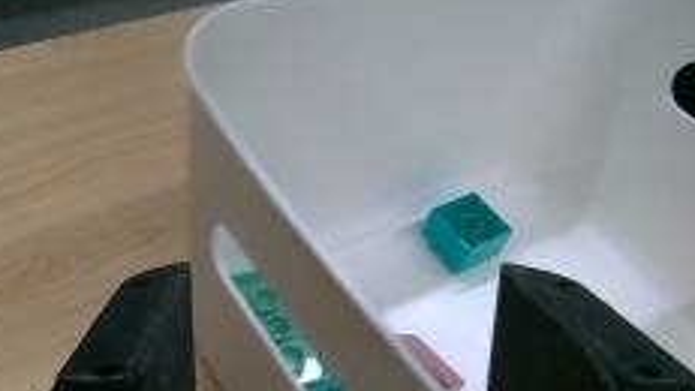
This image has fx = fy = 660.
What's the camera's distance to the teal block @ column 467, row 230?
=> 13.0 inches
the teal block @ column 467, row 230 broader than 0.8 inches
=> yes
